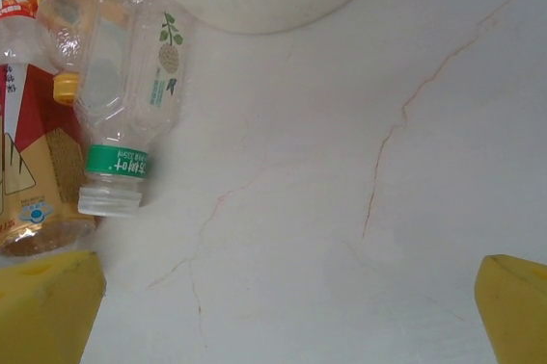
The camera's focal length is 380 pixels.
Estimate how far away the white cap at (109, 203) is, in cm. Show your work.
Real size ≈ 1.9 cm
Endpoints: (108, 215), (111, 188)
Size in the image = √((111 - 108)² + (215 - 188)²) = 27 px
Distance = focal length × real size / size in the image = 380 × 1.9 / 27 = 26.7 cm
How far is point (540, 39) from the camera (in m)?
0.227
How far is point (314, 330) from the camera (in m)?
0.229
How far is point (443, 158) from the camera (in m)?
0.229
